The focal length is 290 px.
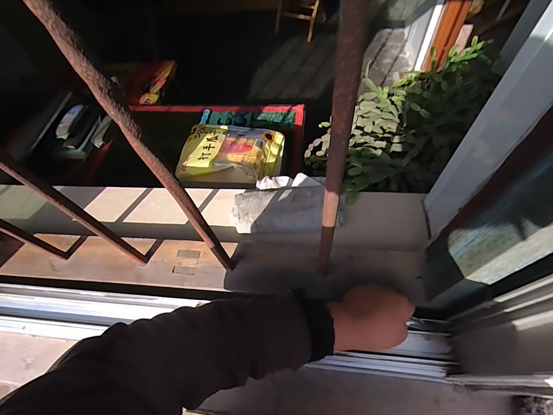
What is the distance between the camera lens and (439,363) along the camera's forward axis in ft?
1.301

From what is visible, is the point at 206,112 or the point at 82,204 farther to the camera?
the point at 206,112

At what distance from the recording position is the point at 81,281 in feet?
1.630

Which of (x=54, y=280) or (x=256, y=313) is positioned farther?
(x=54, y=280)

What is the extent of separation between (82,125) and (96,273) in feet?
2.679

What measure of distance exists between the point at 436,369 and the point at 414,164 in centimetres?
39.9

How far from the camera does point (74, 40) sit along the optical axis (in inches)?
6.04

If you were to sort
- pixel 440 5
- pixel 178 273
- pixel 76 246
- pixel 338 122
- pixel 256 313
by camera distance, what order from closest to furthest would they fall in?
1. pixel 338 122
2. pixel 256 313
3. pixel 178 273
4. pixel 76 246
5. pixel 440 5

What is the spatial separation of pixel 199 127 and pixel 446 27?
1.700 m

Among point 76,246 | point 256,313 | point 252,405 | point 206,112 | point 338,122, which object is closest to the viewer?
point 338,122

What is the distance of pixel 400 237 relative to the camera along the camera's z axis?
1.649 ft

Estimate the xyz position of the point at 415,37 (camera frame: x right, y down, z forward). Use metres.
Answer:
(1.007, -1.233, 2.102)

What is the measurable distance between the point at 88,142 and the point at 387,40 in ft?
7.441

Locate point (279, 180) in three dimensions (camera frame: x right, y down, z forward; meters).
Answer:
(0.005, -0.054, 0.582)

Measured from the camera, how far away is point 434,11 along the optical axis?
5.633 feet

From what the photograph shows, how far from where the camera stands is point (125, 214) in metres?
0.602

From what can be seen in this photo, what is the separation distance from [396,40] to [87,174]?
2347mm

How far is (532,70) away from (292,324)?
0.341 m

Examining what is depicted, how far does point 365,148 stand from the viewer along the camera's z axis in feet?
2.208

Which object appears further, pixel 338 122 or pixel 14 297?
pixel 14 297

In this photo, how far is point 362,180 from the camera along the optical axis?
0.568 meters

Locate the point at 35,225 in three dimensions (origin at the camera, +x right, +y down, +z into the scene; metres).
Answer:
(-0.524, 0.039, 0.630)

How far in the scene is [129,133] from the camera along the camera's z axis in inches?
8.12
